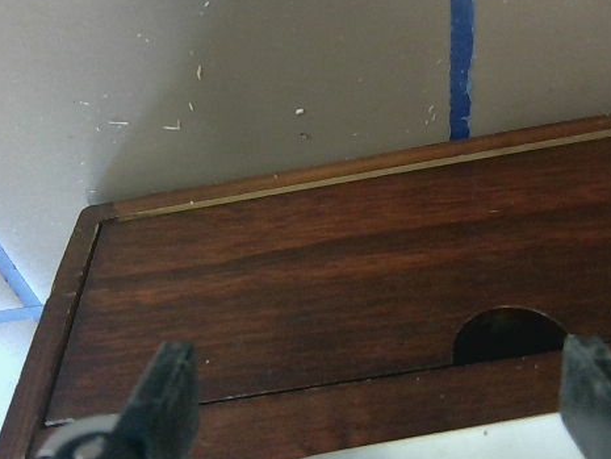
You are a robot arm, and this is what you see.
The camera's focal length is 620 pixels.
**Question:** Roughly how far is the spot at (367, 95) from the spot at (293, 337) in the actual scene?
A) 5.3 cm B) 10.9 cm C) 2.6 cm
**Answer:** B)

**Question:** In this picture, how far from the camera is the spot at (293, 337)?
A) 22.6 cm B) 14.5 cm C) 9.3 cm D) 6.0 cm
**Answer:** A)

**Question:** How far from the camera would you say the spot at (572, 354) is?
A) 37.9 cm B) 8.0 cm C) 13.5 cm D) 22.6 cm
**Answer:** C)

**Question:** Between the spot at (535, 296) and the spot at (372, 201), what's closest to the camera?
A) the spot at (372, 201) B) the spot at (535, 296)
**Answer:** B)

**Question:** The spot at (367, 95) — depth?
A) 127.6 cm B) 44.7 cm C) 75.5 cm D) 26.5 cm
**Answer:** D)

**Question:** Estimate, in the real 3D scene, the distance from the spot at (572, 354) to the spot at (535, 296).
A) 8.6 cm B) 12.7 cm
**Answer:** A)

**Question:** How far back from the lens is the spot at (486, 420)?
A) 18.8 cm B) 71.5 cm C) 36.7 cm D) 9.7 cm
**Answer:** A)

